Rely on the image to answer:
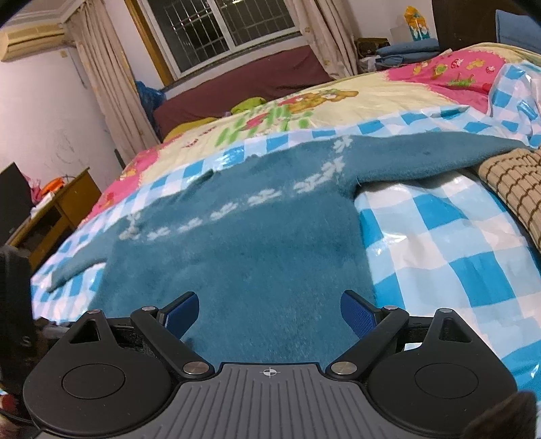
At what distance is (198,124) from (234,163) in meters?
1.618

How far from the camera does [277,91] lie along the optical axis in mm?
1844

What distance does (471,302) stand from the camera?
0.145 metres

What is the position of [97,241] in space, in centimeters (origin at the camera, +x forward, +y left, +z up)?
(49.9, 41.6, -2.0)

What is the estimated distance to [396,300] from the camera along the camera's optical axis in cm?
17.8

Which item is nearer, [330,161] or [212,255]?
[212,255]

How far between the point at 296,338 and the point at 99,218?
792 mm

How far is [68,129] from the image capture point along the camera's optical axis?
1560 mm

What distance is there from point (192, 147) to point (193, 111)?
1394 mm

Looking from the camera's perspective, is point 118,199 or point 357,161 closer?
point 357,161

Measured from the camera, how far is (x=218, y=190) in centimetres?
47.4

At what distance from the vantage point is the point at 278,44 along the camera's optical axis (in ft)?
5.609

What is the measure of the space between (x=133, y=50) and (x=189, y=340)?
274.9 cm

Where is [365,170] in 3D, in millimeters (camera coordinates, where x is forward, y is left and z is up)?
(311, -124, 84)

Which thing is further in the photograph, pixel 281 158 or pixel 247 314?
pixel 281 158

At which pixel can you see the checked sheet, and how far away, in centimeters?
(456, 257), 18.7 centimeters

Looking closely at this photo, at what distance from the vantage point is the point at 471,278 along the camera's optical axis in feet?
0.532

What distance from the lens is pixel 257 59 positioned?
5.824ft
